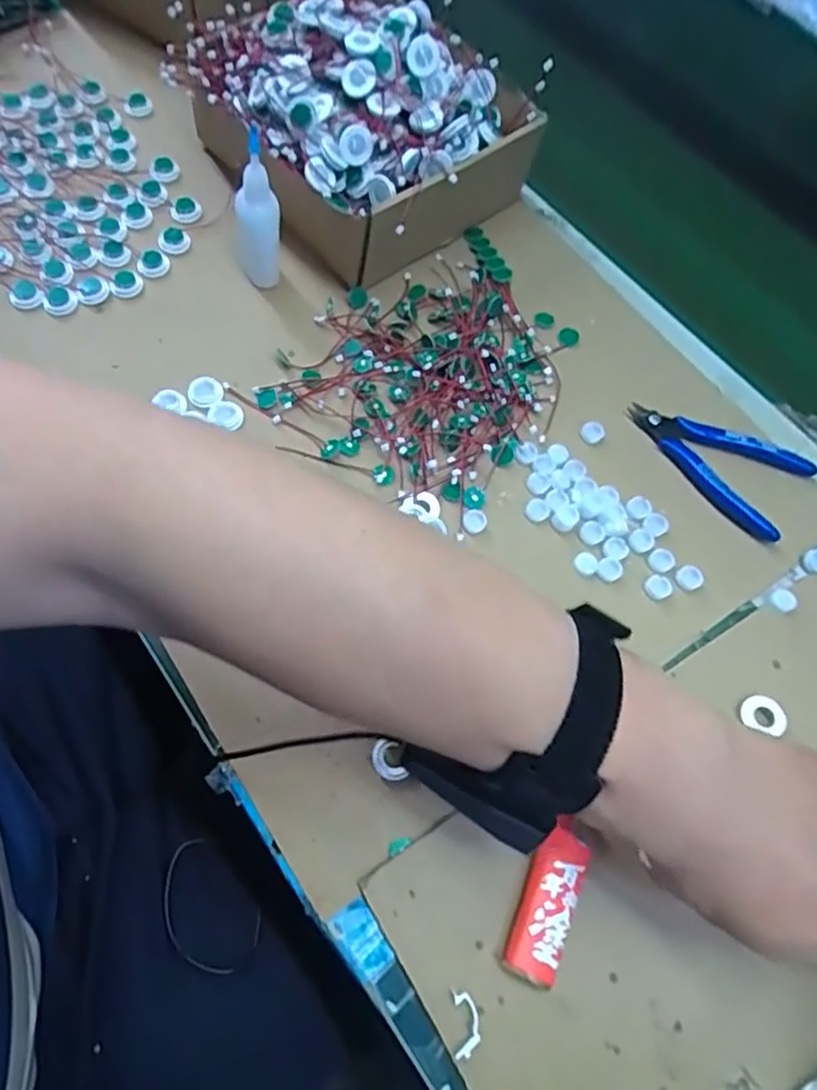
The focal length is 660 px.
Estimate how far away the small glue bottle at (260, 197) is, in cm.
44.4
